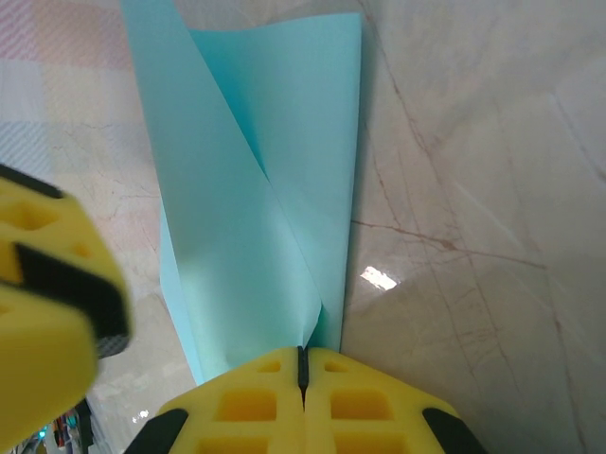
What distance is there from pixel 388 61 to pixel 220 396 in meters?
0.067

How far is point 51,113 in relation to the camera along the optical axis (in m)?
0.252

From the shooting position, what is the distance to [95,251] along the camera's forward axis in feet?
0.245

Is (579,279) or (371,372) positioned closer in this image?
(579,279)

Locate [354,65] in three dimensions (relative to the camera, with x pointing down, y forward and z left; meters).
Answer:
(-0.030, 0.069, -0.010)

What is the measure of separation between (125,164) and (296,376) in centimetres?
13.5

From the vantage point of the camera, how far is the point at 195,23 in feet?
0.349

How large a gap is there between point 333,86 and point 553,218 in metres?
0.044

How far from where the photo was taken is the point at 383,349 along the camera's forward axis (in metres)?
0.078

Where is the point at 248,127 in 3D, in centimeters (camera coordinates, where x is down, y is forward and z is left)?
(-2.5, 9.2, 1.2)

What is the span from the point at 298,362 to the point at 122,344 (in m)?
0.037

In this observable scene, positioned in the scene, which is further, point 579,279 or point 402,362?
point 402,362

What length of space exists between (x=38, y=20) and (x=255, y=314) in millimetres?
251

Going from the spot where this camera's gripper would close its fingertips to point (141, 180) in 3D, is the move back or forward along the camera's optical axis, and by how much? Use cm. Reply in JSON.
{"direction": "forward", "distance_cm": 6.4}

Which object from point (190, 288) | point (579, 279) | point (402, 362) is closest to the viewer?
point (579, 279)

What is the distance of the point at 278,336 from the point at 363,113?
6.0 centimetres

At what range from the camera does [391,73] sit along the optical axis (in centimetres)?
6.5

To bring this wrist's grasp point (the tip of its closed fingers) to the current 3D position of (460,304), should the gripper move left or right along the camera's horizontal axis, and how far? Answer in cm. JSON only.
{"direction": "right", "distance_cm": 2.6}

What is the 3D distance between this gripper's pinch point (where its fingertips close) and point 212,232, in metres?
0.044

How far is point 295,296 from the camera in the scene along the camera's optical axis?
3.58 inches

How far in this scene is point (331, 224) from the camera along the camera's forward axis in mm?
79

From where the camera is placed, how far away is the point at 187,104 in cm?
9.9

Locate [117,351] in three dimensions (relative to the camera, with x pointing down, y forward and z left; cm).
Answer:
(2.5, 7.6, 3.7)

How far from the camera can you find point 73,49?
7.56 inches

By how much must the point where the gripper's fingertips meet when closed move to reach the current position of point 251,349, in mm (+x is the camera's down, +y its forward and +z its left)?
(0, 14, 15)

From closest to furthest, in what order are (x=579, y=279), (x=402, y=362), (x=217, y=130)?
(x=579, y=279), (x=402, y=362), (x=217, y=130)
